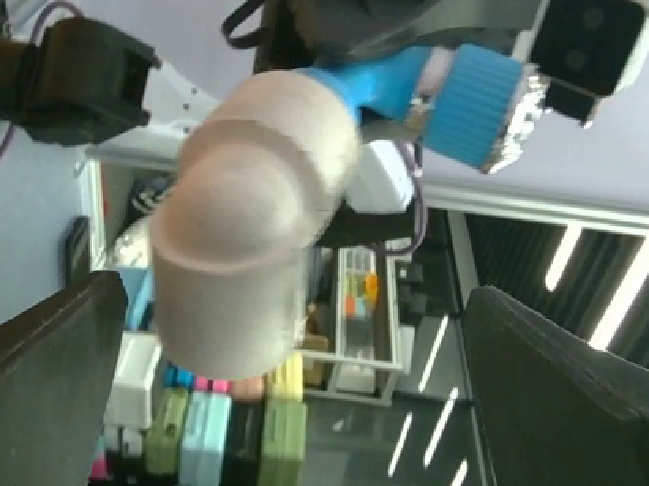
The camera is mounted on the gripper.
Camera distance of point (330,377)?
4.59 metres
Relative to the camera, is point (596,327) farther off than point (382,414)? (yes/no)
no
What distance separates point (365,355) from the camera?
4.59 metres
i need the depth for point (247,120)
0.14 metres
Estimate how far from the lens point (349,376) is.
4.58 metres
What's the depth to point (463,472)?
4.53 metres
